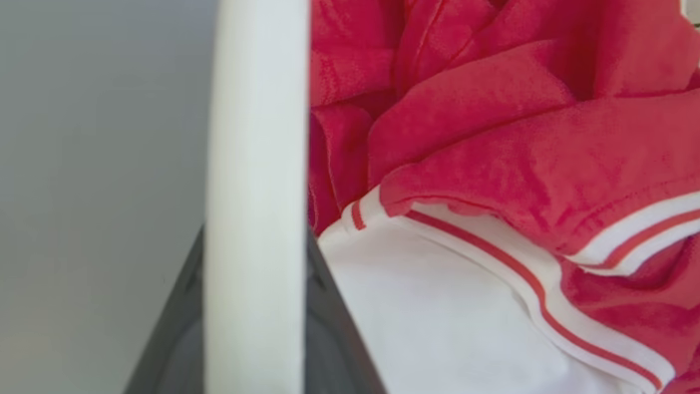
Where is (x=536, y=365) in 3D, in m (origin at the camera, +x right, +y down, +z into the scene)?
(0.069, 0.064, 0.202)

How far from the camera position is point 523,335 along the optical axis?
0.199 metres

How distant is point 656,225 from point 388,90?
11.5 cm

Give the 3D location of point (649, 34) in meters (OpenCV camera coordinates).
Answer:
(0.101, -0.056, 0.188)

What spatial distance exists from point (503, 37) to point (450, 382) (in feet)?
0.450

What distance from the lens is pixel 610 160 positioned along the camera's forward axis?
0.178m

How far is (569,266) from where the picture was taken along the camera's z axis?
0.191 meters

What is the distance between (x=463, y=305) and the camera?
0.194 m

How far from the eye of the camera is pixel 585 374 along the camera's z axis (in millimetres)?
206

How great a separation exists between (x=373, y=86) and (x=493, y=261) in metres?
0.096

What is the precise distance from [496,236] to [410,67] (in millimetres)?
84

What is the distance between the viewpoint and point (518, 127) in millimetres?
177

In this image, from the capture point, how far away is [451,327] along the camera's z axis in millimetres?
194

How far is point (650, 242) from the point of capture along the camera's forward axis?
0.185m

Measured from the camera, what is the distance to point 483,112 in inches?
7.60

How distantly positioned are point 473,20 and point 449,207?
88mm

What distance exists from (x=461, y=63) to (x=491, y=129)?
0.049 metres

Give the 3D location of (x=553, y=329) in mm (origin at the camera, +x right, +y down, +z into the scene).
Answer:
(73, 49, 197)
